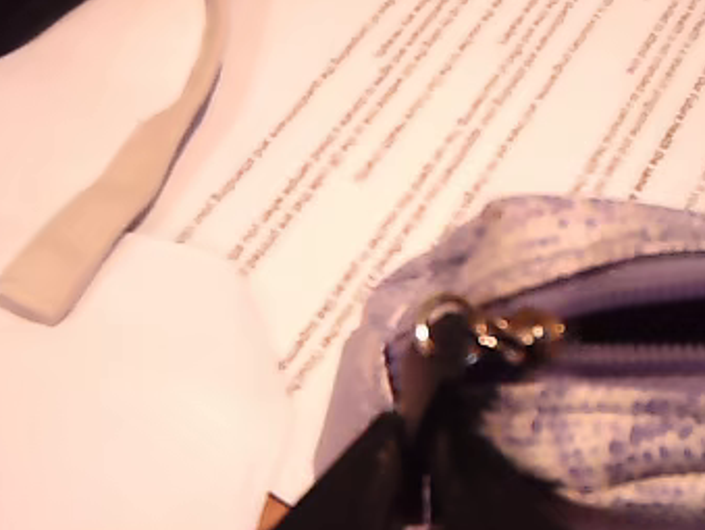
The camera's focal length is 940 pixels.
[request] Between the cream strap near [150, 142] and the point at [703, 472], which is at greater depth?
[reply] cream strap near [150, 142]
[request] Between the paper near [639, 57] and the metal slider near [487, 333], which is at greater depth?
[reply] paper
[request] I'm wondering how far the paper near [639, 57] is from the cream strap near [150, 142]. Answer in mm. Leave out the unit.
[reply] 131
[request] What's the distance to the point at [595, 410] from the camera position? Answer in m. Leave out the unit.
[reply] 0.114
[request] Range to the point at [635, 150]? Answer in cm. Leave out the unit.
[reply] 23.5
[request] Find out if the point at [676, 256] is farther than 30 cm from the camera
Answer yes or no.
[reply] no
